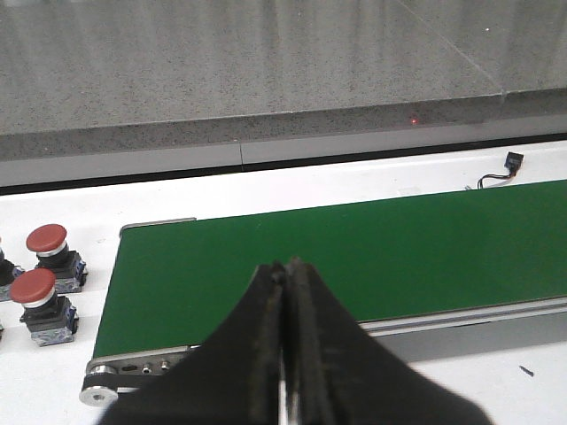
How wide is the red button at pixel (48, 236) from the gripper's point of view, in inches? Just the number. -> 1.5
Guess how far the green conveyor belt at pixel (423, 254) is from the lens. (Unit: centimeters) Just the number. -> 41.1
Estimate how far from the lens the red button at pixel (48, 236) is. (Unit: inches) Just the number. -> 17.4
